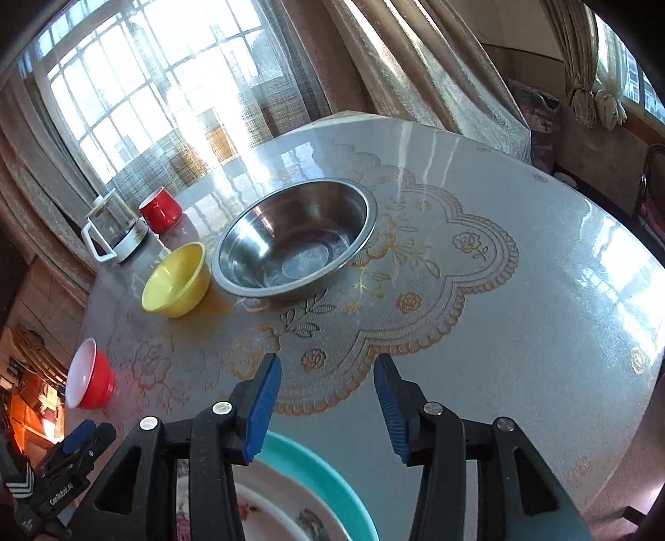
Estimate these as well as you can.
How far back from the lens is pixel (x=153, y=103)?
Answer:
76.3 cm
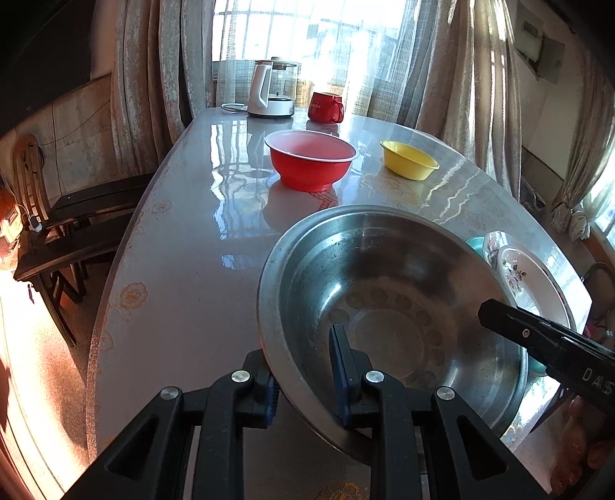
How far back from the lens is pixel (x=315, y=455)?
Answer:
10.1 cm
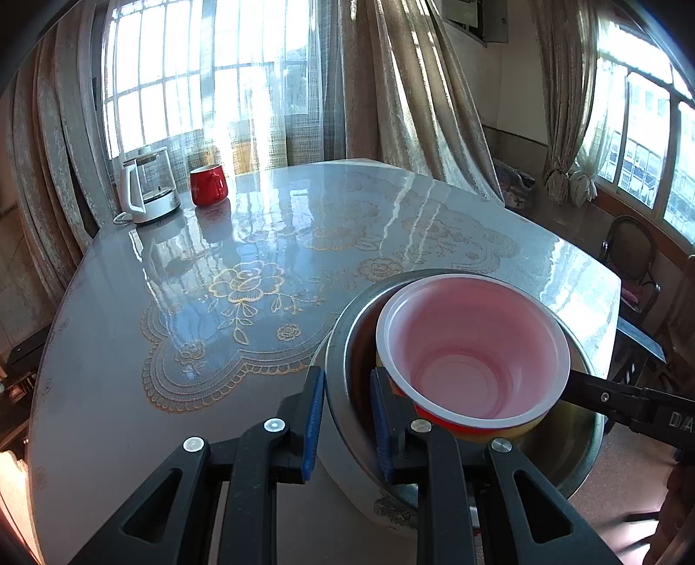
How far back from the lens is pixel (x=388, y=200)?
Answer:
52.8 cm
